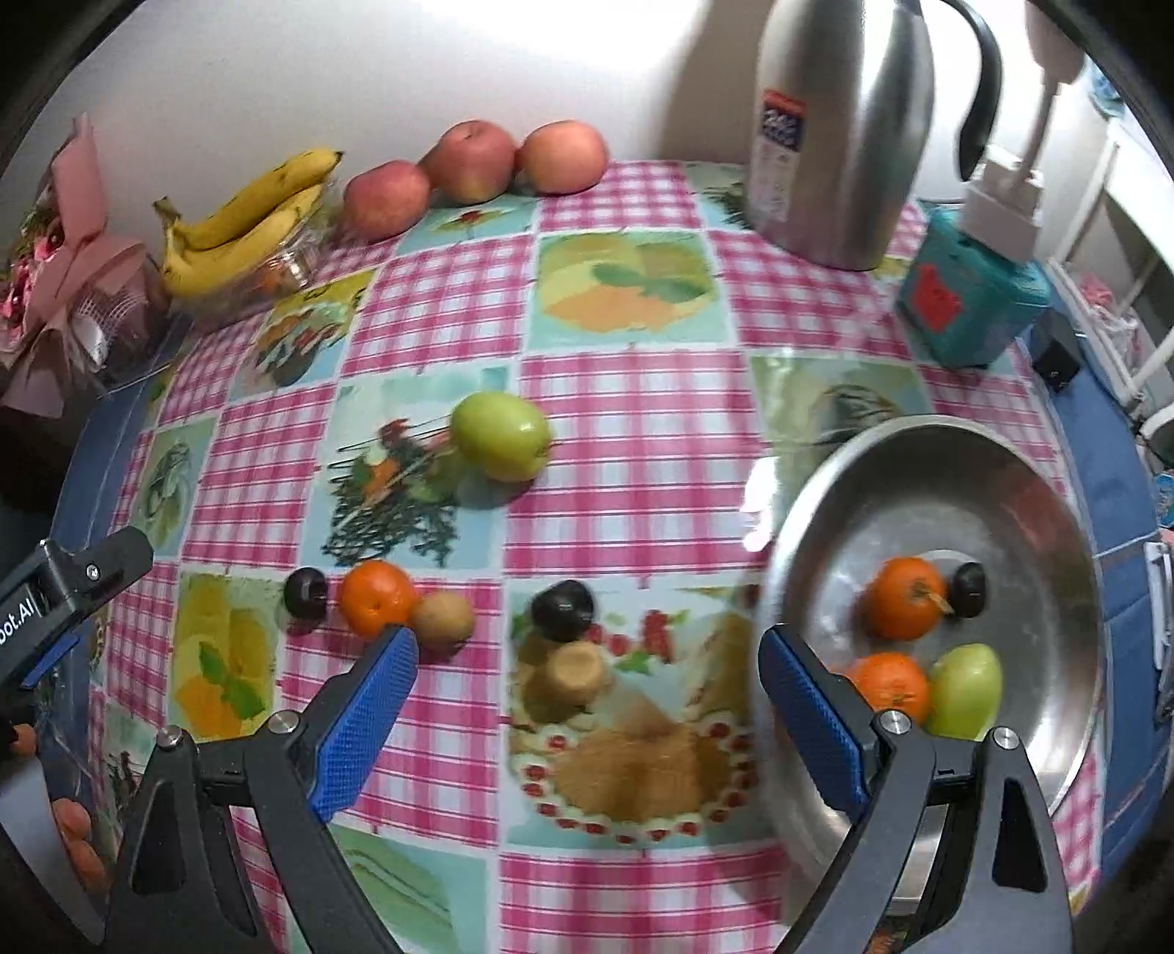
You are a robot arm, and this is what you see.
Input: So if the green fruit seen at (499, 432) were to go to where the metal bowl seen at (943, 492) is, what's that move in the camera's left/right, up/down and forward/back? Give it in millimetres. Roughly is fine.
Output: 221 millimetres right, 23 millimetres down, 3 millimetres back
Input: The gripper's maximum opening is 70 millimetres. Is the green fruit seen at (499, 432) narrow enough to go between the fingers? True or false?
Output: True
